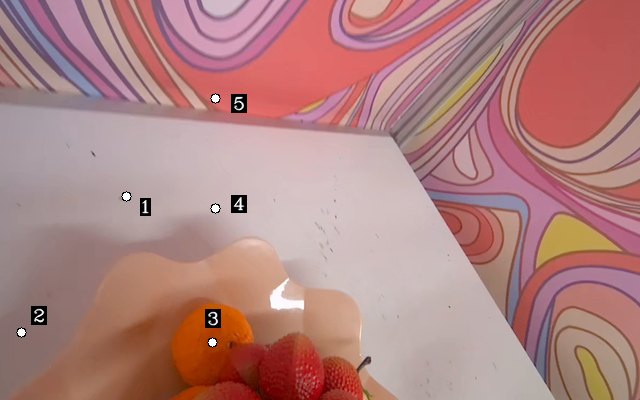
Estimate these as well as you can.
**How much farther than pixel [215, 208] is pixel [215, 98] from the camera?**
about 10.3 cm

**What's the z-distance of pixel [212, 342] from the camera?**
about 23.9 cm

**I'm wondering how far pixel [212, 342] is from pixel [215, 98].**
about 32.6 cm

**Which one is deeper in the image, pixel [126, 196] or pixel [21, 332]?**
pixel [126, 196]

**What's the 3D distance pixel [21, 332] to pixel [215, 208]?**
about 18.5 cm

